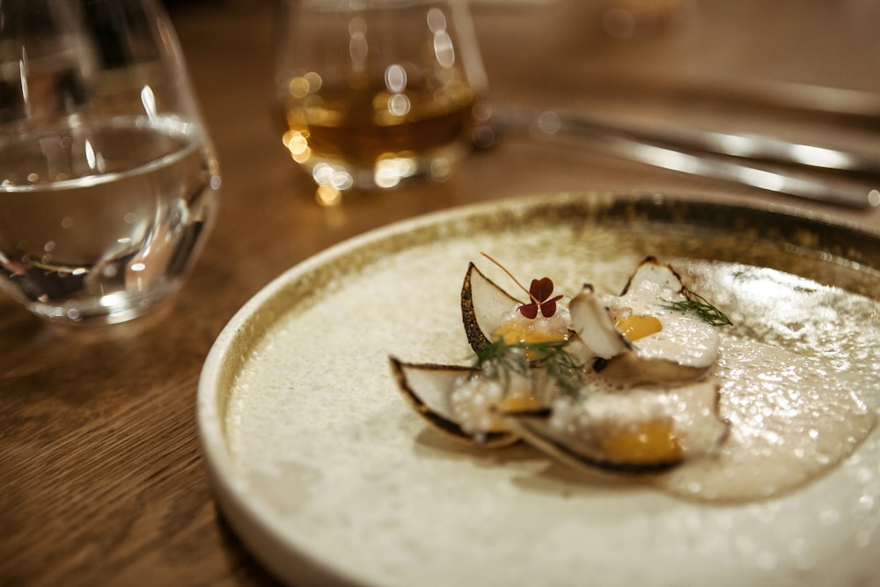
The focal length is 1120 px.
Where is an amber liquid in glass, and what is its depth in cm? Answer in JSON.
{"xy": [376, 124], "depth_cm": 45.8}
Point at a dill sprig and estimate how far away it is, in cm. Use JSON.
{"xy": [529, 359], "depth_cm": 29.5}
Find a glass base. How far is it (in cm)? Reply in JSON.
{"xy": [104, 306], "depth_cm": 36.7}
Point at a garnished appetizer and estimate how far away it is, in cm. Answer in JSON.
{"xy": [582, 371], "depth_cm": 29.5}
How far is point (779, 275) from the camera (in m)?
0.354
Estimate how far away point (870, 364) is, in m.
0.302
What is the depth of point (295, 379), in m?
0.312
